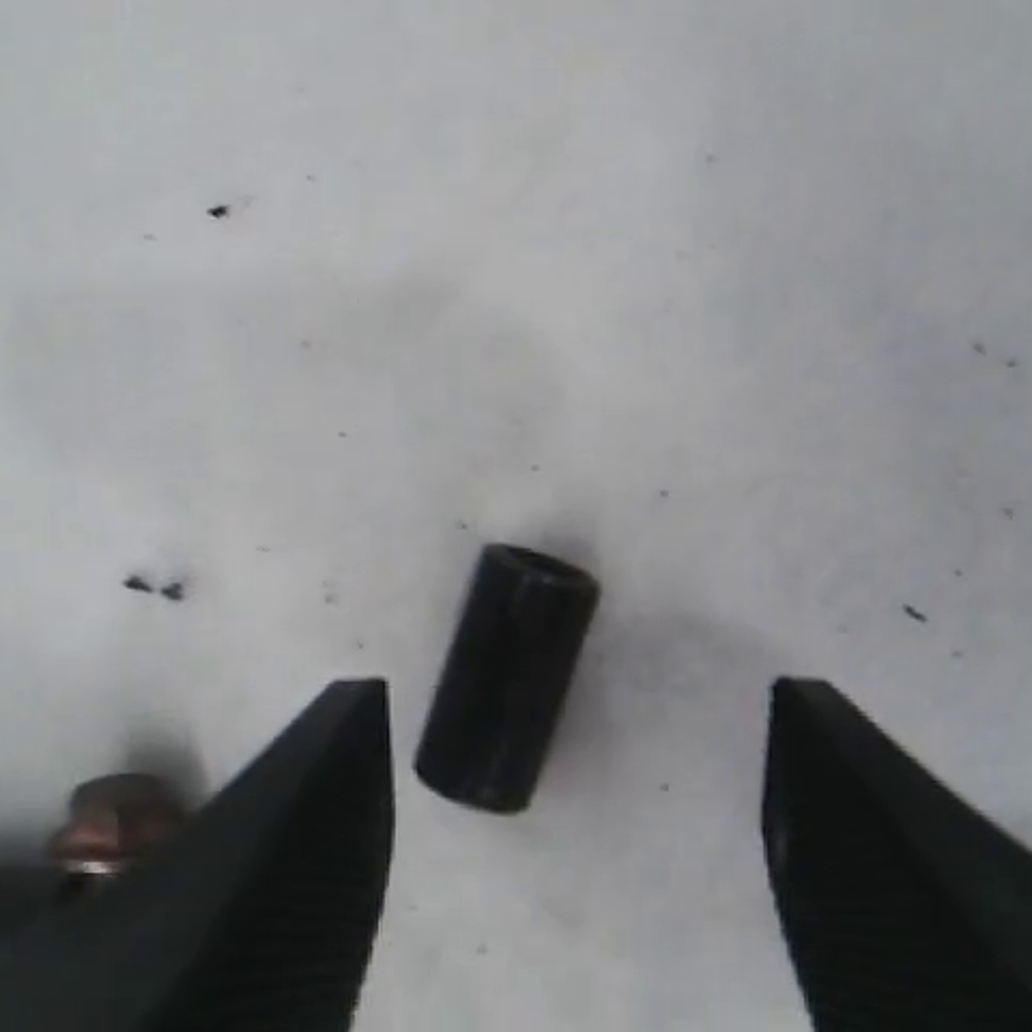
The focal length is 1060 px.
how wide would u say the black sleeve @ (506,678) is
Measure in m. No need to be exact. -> Approximately 0.02 m.
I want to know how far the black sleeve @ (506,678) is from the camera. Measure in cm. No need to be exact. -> It's roughly 14 cm from the lens.
